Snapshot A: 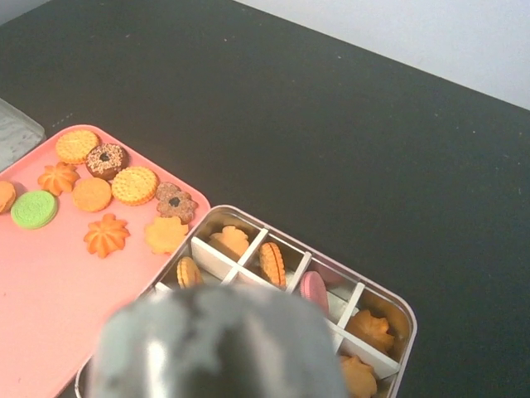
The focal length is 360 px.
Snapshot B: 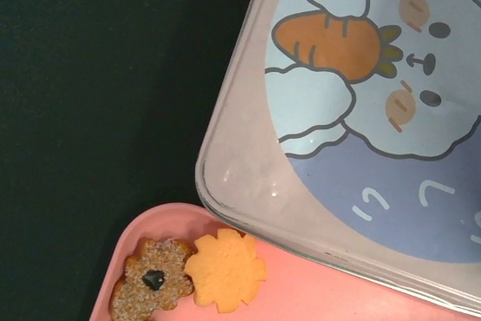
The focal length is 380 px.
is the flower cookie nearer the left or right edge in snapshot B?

left

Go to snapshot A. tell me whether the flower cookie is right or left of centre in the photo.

left

